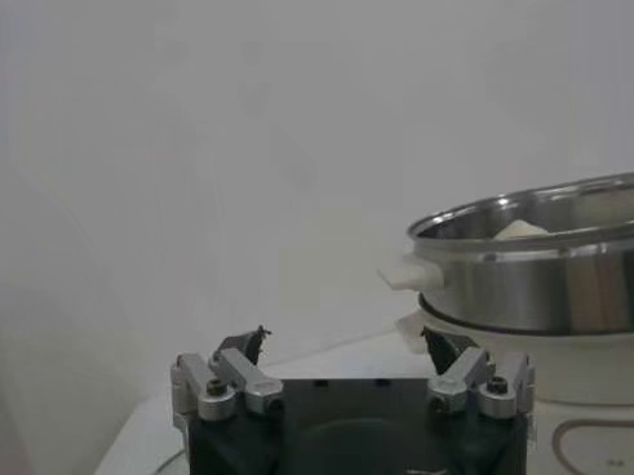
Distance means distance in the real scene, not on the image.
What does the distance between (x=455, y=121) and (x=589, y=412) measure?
545 mm

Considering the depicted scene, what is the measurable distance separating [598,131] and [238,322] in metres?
0.747

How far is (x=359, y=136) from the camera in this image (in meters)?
0.708

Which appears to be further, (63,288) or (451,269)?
(63,288)

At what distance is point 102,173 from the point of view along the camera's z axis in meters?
0.646

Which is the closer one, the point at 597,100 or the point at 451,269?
the point at 451,269

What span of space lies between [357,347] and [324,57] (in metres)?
0.476

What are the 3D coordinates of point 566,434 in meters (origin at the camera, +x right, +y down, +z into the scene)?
(0.187, 0.148, 0.313)

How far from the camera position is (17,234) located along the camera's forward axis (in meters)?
0.636

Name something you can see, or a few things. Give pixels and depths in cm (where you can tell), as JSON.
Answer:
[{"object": "steamer", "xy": [579, 266], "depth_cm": 27.9}, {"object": "baozi", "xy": [522, 230]}]

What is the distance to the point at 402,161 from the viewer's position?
72.5cm

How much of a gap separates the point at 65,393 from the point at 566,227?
75.9 cm

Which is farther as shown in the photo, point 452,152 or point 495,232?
point 452,152

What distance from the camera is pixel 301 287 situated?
0.710 m

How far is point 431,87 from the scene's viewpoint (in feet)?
2.377

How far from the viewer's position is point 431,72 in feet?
2.371

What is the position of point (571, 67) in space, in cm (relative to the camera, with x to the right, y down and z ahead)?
(46.6, -31.0, 77.5)

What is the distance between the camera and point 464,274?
33.7 cm
